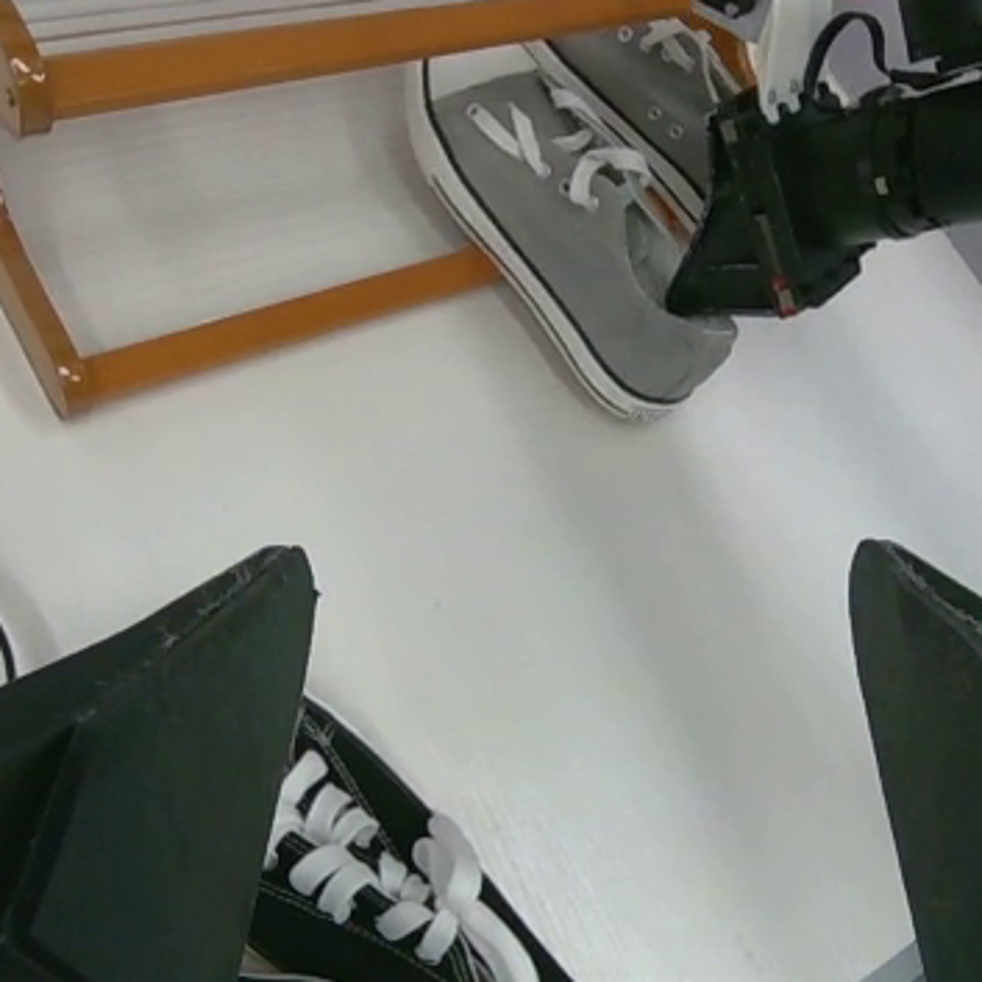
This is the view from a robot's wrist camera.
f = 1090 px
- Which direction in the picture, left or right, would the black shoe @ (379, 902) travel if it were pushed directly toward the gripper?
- Right.
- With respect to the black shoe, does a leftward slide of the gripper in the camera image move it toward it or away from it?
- Toward it.
